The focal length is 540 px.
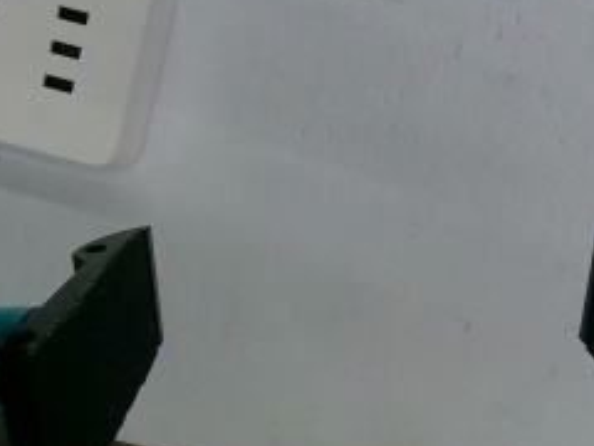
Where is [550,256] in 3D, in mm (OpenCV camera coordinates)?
(119, 16, 247)

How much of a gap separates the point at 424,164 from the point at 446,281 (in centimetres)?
5.6

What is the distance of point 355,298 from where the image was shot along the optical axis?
254 mm

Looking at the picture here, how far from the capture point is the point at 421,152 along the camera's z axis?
0.246 metres

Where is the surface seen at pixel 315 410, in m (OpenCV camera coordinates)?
(0.009, 0.091, 0.260)

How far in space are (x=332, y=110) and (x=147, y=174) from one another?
0.091m

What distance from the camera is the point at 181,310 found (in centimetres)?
25.8

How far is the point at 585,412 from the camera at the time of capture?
0.829 feet

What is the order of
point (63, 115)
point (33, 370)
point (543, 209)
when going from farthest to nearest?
point (543, 209) > point (63, 115) > point (33, 370)

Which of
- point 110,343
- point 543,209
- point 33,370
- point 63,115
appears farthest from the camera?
point 543,209

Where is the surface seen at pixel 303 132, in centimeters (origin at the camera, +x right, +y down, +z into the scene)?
(0.3, -4.1, 24.7)

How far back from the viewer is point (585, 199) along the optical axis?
24.3 centimetres

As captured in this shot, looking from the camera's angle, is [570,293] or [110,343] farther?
[570,293]

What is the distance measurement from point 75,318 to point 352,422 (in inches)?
8.35

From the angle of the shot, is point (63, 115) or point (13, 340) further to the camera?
point (63, 115)

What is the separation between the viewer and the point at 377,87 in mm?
244

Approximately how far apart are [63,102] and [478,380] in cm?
22.3

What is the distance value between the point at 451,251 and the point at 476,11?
10.9 centimetres

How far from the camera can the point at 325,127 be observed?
247 millimetres

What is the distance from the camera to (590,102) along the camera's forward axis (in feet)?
0.784

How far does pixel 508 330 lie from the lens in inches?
9.89

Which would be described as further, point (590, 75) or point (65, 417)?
point (590, 75)

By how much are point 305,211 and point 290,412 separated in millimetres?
98
